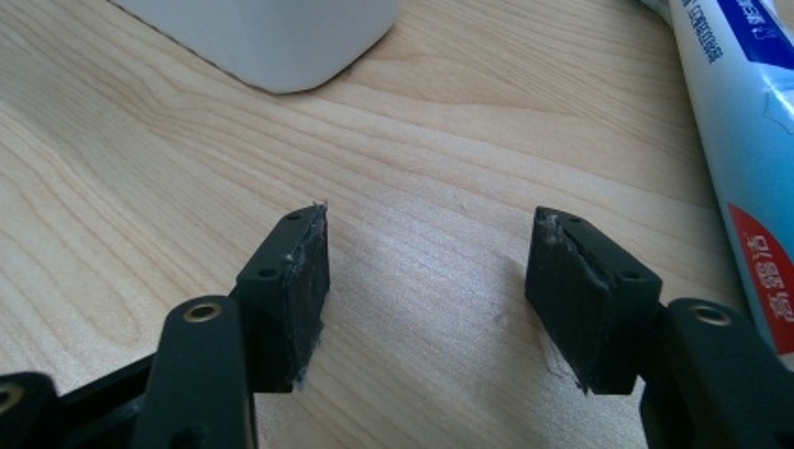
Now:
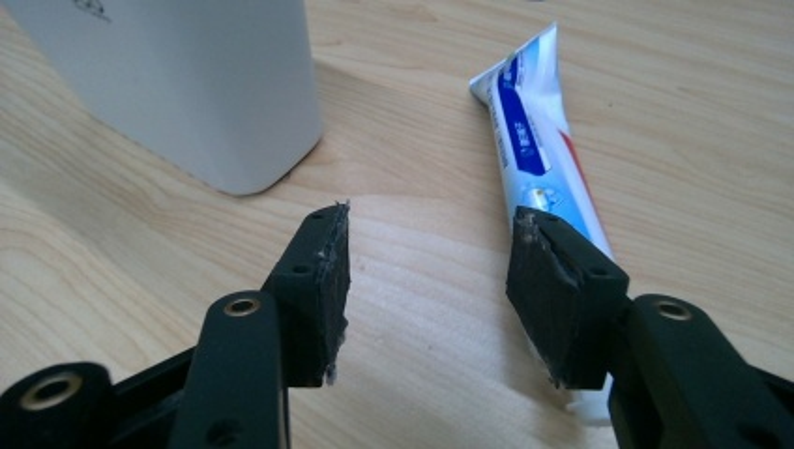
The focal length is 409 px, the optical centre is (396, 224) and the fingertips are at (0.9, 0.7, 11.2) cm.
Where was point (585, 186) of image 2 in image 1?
out of view
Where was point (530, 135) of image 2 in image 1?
[762, 10]
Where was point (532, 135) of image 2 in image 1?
[765, 10]
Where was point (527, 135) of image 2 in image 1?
[756, 9]
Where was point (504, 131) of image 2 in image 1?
[711, 5]
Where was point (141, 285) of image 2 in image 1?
[134, 212]
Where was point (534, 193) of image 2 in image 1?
[791, 98]
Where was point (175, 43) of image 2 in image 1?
out of view
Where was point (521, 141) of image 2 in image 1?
[749, 16]
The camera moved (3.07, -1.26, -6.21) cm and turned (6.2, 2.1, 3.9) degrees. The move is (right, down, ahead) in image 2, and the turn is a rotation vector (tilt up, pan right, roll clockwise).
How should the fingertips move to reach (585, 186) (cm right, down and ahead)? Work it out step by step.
Match in image 1: out of view, so can't triangulate
Depth ~ 17.4 cm
Right of the camera = (x - centre x) * depth / focal length = (585 - 396) * 17.4 / 409 = 8.0 cm
Down from the camera = (y - centre y) * depth / focal length = (186 - 224) * 17.4 / 409 = -1.6 cm
From the fingertips = (right, down, depth) - fingertips = (8.0, -1.6, 17.4) - (0.9, 0.7, 11.2) = (7.1, -2.3, 6.2) cm
If I closed now, would that point be between the fingertips? no
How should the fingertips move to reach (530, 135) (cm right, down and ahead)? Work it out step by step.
Match in image 1: (762, 10)
Lens distortion: small
With the camera's turn undone = (762, 10) rotated by (-6.2, -2.1, -3.9) degrees = (706, 47)
Parallax in x = 706 - 530 = 176 px
Pixels from centre = 706 - 396 = 310 px
Depth = (focal length * move right - pixels from centre * move ahead) / parallax = (409 * 3.07 - 310 * (-6.21)) / 176 = (1255.63 - (-1925.1)) / 176 = 3180.73 / 176 = 18.1 cm
Right of the camera = (x - centre x) * depth / focal length = (530 - 396) * 18.1 / 409 = 5.9 cm
Down from the camera = (y - centre y) * depth / focal length = (135 - 224) * 18.1 / 409 = -3.9 cm
From the fingertips = (right, down, depth) - fingertips = (5.9, -3.9, 18.1) - (0.9, 0.7, 11.2) = (5.0, -4.6, 6.9) cm
If I closed now, would that point be between the fingertips? no
